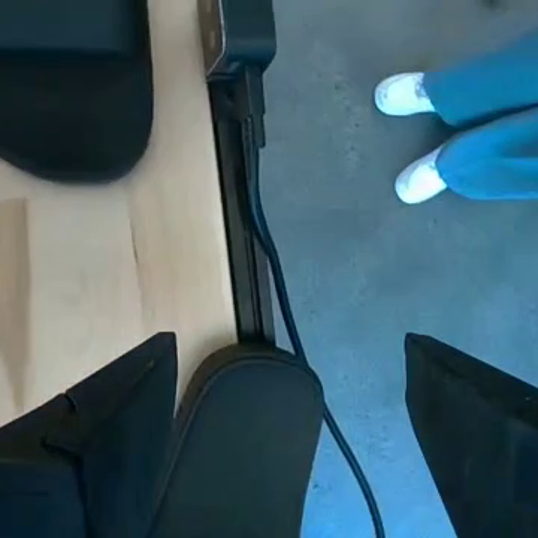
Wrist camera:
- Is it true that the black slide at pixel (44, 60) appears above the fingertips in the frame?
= yes
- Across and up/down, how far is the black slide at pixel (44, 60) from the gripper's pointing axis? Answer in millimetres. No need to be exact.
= 109 to the left and 72 up
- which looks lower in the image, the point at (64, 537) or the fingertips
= the point at (64, 537)
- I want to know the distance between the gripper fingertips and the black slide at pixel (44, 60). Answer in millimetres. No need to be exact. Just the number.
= 198
